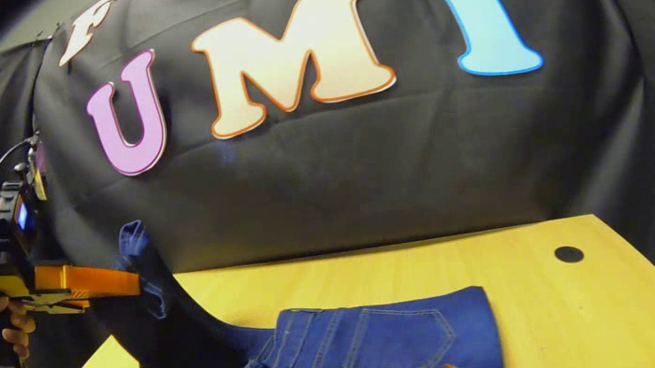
I need the depth offset of the surface at (407, 279) relative to the dark blue denim jeans at pixel (377, 361), please. Answer in centimeters. 18.8 centimetres
what depth is the surface at (559, 66) at
Answer in centimeters. 41.9 centimetres
Tell me the distance between the camera and the surface at (300, 302). Answer in centimeters. 50.2 centimetres
Please report the distance between the lens and the surface at (174, 166). Answer in centimeters. 62.7 centimetres
Give me the range from the camera to the surface at (317, 163). Answer in centimeters. 58.0 centimetres
